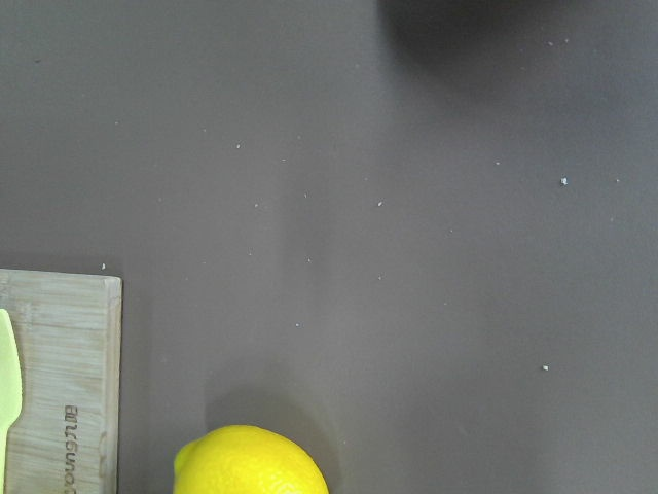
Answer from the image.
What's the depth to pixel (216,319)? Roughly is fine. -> roughly 0.31 m
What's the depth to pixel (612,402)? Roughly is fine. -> roughly 0.25 m
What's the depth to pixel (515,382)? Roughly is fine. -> roughly 0.26 m
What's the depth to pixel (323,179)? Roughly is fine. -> roughly 0.29 m
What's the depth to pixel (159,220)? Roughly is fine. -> roughly 0.32 m
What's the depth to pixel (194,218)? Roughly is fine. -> roughly 0.31 m
